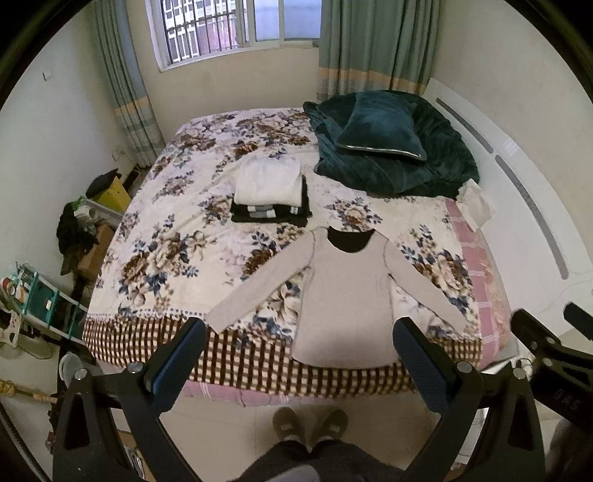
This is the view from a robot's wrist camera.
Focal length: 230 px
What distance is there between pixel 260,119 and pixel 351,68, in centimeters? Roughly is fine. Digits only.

79

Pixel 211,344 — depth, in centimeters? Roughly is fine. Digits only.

60

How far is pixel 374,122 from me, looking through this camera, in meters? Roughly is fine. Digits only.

0.84

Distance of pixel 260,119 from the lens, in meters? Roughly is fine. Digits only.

1.31

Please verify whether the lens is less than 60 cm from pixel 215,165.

No

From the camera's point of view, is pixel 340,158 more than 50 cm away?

Yes

